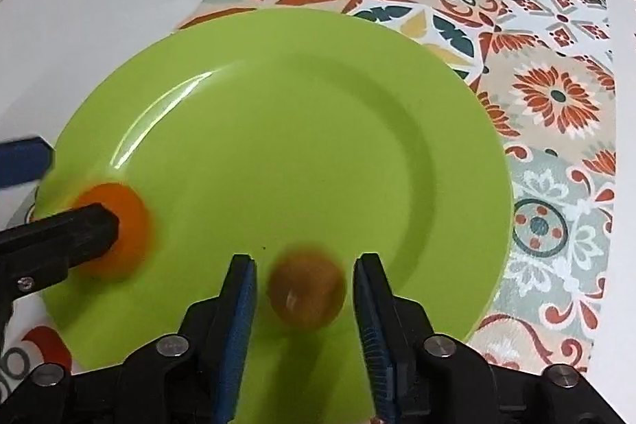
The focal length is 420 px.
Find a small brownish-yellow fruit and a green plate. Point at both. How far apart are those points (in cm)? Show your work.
Small brownish-yellow fruit: at (306, 291), depth ≈ 13.7 cm
Green plate: at (299, 119), depth ≈ 21.1 cm
Difference in the image plane ≈ 6.3 cm
Depth difference = 21.1 - 13.7 = 7.4 cm
Distance = sqrt(difference in the image plane^2 + depth difference^2) = sqrt(6.3^2 + 7.4^2) = 9.7 cm
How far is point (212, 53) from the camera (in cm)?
23.1
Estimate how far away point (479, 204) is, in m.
0.162
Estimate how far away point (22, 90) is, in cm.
25.5
